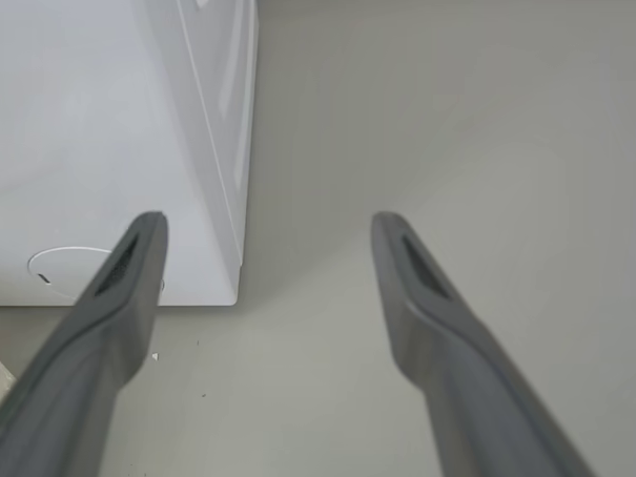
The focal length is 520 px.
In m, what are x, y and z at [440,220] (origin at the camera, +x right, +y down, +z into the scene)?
(0.129, -0.021, 0.570)

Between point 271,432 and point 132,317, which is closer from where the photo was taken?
point 132,317

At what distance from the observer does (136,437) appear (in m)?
0.45

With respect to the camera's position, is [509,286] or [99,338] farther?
[509,286]

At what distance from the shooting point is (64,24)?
0.728ft

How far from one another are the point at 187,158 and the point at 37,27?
0.369 feet

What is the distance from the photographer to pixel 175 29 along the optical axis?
0.28 meters

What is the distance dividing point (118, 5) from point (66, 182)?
14.5 cm

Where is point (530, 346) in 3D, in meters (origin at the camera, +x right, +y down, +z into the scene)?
(0.188, 0.095, 0.495)

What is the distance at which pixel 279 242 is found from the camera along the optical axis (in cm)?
55.8

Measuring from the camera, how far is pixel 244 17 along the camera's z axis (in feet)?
1.99

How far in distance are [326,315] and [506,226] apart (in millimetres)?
213

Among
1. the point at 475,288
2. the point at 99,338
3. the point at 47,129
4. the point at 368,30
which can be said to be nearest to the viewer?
the point at 99,338

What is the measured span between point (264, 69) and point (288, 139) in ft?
0.46

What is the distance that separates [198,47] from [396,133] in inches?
13.87

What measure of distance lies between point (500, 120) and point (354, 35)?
0.817ft

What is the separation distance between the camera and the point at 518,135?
2.073 feet

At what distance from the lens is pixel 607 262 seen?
538 mm

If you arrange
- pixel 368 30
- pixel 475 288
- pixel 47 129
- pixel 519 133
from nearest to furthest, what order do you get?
pixel 47 129, pixel 475 288, pixel 519 133, pixel 368 30

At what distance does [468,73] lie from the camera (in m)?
0.69

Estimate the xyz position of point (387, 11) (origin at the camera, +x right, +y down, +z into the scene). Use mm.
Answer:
(104, -346, 775)

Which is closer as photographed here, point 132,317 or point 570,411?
point 132,317

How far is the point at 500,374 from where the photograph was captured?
0.255ft
